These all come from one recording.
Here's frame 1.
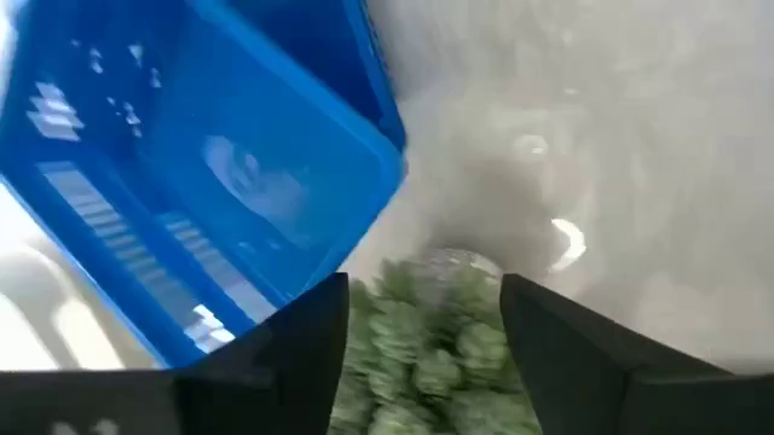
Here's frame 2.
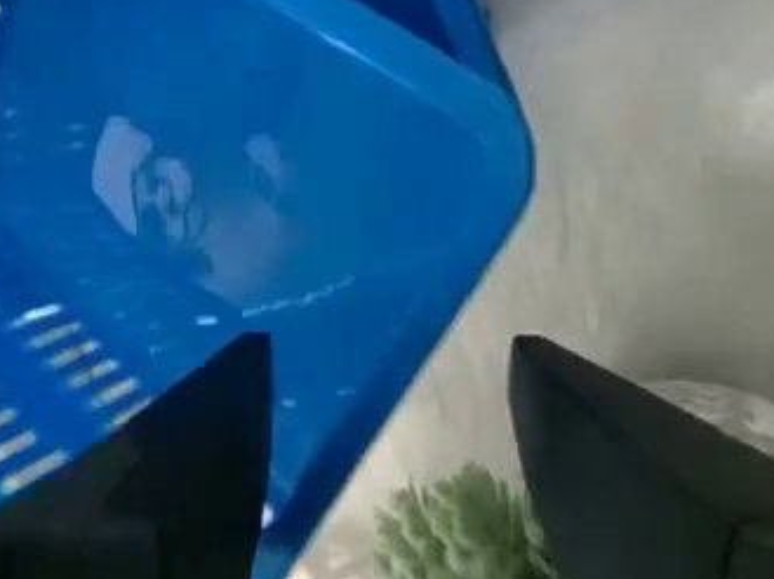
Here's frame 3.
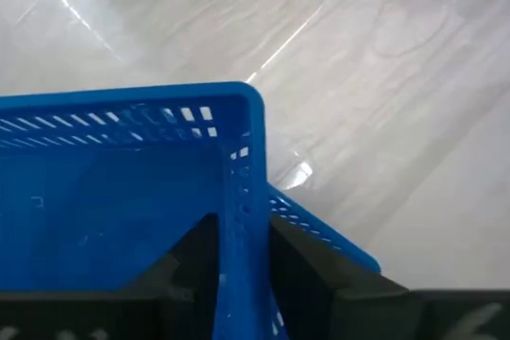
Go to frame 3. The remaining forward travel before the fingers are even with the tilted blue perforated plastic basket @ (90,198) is 6.7 cm.
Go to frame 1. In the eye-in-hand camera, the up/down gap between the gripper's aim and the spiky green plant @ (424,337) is 4.4 cm down.
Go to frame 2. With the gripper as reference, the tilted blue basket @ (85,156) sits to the left.
